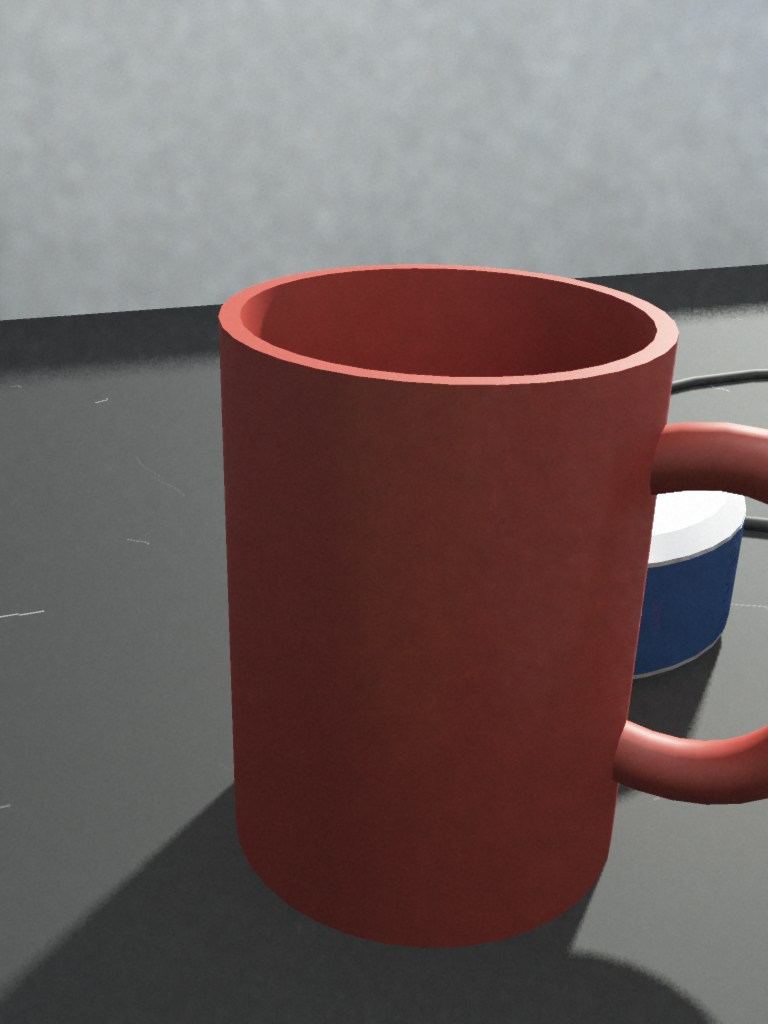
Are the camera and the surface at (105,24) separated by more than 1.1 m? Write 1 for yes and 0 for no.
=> 0
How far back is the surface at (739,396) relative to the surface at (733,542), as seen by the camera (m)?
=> Something like 0.181 m.
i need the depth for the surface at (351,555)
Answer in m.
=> The surface at (351,555) sits about 0.153 m away.
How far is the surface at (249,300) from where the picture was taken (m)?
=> 0.176 m.
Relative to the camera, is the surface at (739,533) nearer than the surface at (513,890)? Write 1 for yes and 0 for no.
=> 0
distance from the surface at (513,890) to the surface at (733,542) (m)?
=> Estimated: 0.103 m.
